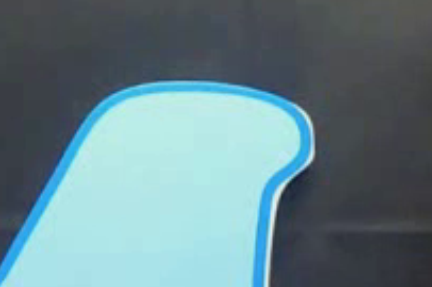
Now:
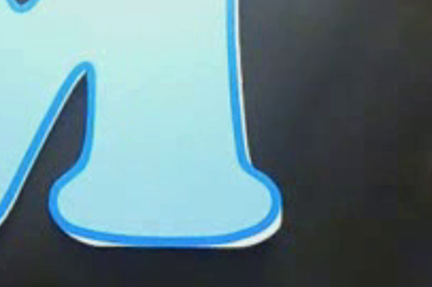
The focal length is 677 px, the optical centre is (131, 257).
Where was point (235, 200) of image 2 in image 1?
out of view
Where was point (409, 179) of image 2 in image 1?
out of view
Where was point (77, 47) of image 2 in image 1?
out of view
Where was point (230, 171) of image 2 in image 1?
out of view
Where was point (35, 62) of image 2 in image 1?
out of view
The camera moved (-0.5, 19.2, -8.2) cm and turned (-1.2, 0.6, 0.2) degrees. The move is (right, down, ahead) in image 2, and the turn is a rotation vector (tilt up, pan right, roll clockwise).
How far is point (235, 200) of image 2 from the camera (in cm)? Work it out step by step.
In image 1: out of view, so can't triangulate
Estimated depth ~ 41.6 cm
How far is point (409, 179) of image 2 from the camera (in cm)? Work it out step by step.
In image 1: out of view, so can't triangulate
Estimated depth ~ 44.8 cm
